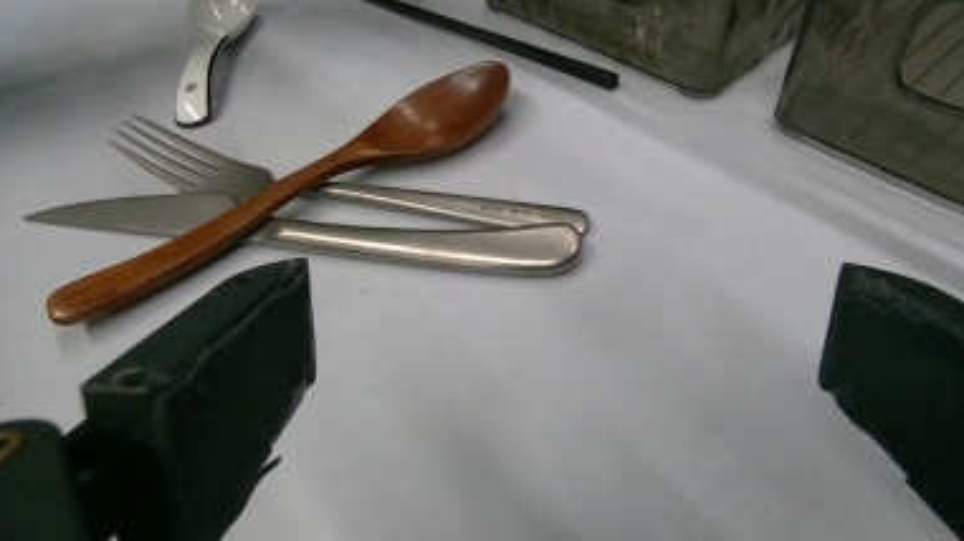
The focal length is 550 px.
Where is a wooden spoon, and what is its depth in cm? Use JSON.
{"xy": [446, 115], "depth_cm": 21.5}
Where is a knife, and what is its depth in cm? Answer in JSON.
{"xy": [535, 249], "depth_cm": 17.8}
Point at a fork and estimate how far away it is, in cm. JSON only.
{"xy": [201, 170], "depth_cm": 23.0}
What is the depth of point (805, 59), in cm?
18.4
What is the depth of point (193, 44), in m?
0.299
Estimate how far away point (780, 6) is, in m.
0.223
